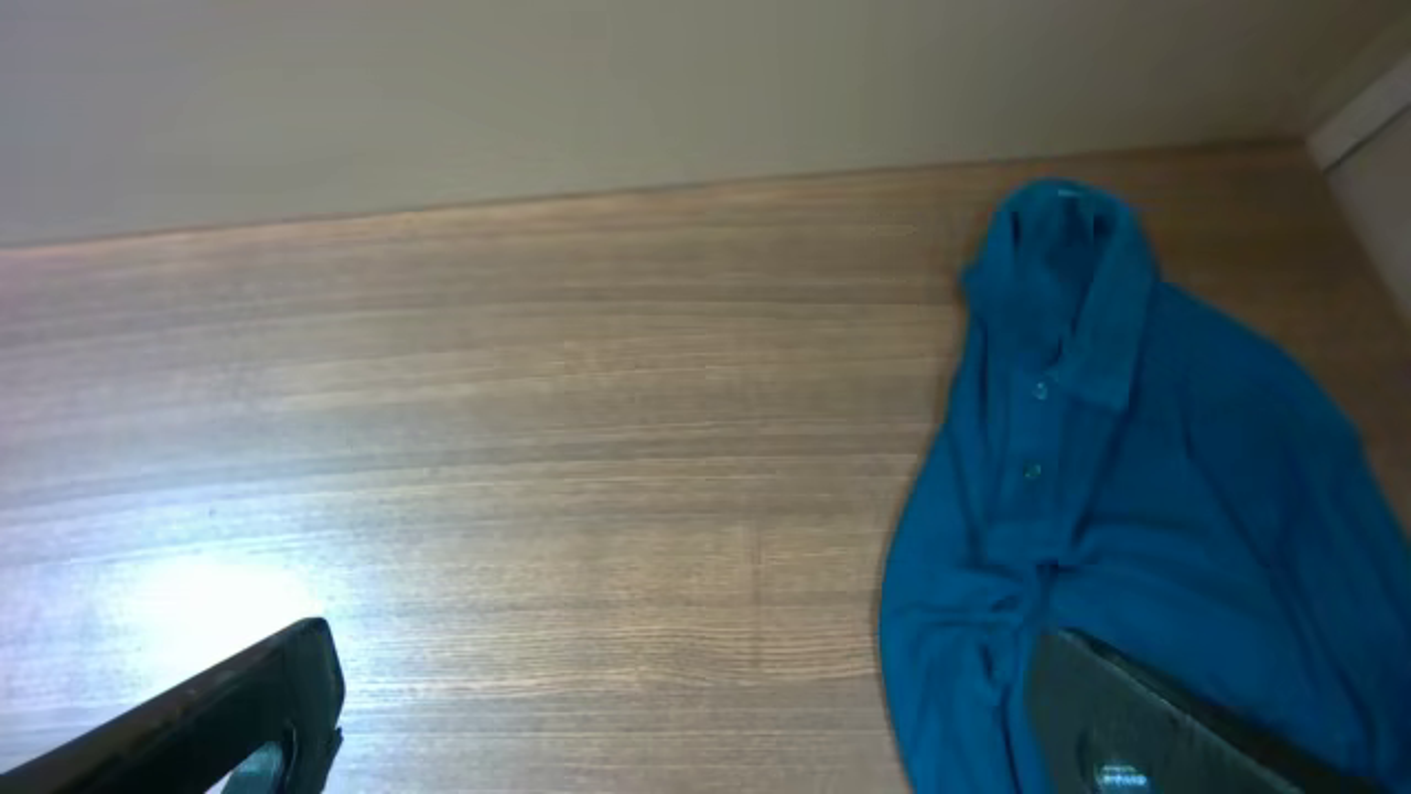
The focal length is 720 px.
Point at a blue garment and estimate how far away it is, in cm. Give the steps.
Position in the image: (1149, 510)
Endpoints: (916, 487), (1374, 487)
Span in the image = 1374 - 916 = 458 px
Physical span ~ 29.2 cm
Distance from the camera = focal length * physical span / span in the image = 720 * 29.2 / 458 = 45.9 cm
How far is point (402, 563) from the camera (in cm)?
47.2
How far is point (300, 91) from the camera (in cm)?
47.8
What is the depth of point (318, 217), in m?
0.60
